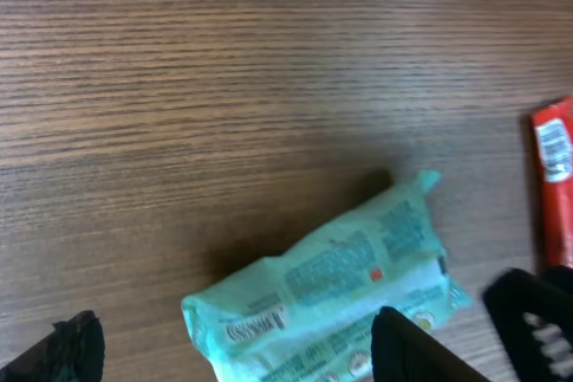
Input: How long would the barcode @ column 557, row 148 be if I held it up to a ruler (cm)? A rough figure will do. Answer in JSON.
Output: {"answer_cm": 3}
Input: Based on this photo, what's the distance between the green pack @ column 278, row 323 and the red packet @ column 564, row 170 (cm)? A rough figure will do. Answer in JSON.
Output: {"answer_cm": 18}
